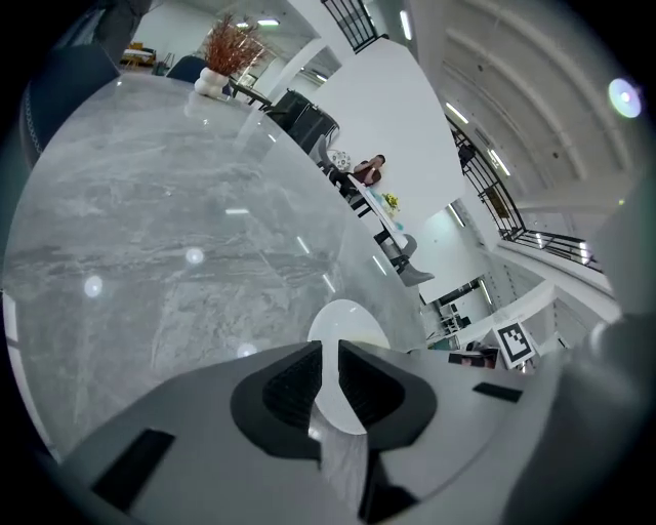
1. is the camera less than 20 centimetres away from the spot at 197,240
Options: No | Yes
Yes
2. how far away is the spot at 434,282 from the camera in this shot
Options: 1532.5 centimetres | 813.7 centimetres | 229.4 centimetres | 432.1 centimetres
432.1 centimetres
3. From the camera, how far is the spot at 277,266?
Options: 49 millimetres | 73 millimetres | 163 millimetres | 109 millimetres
163 millimetres
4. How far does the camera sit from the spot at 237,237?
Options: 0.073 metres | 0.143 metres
0.143 metres
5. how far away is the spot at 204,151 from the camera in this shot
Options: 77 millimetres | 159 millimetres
159 millimetres
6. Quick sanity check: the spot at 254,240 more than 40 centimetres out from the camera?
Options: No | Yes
No
